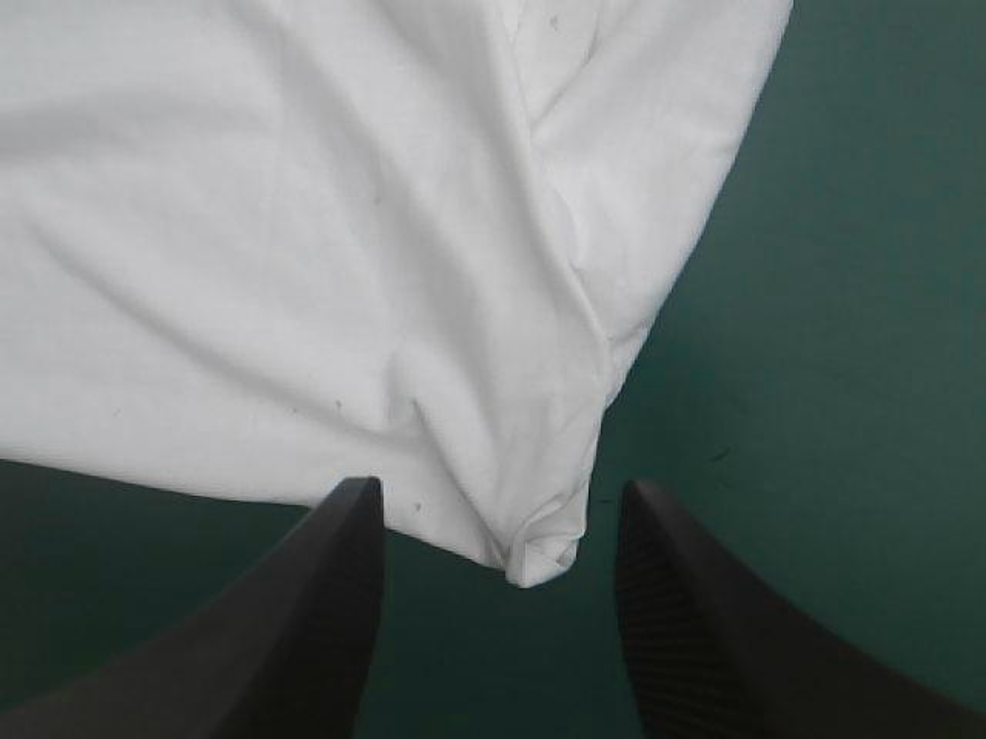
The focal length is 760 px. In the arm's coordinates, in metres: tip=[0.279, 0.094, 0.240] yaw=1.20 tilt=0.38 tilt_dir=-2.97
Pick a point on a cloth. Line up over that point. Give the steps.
Cloth: at (324, 242)
Where the gripper would land: (580, 409)
Error right in the picture ≈ -0.098 m
Error up in the picture ≈ 0.059 m
Picture right, in the arm's axes = (cos(yaw), sin(yaw)) = (cos(1.20), sin(1.20)) = (0.362, 0.932)
Picture up, in the arm's axes = (-sin(yaw), cos(yaw)) = (-0.932, 0.362)
Move = error right × picture right + error up × picture up = -0.098 × (0.362, 0.932) + 0.059 × (-0.932, 0.362) = (-0.090, -0.070) m
Target = tip + move = (0.279, 0.094) + (-0.090, -0.070) = (0.189, 0.024) m
Distance to move = √((-0.090)² + (-0.070)²) = 0.114 m
Lined up already (within 0.02 m)? 0.114 ≥ 0.02, so no
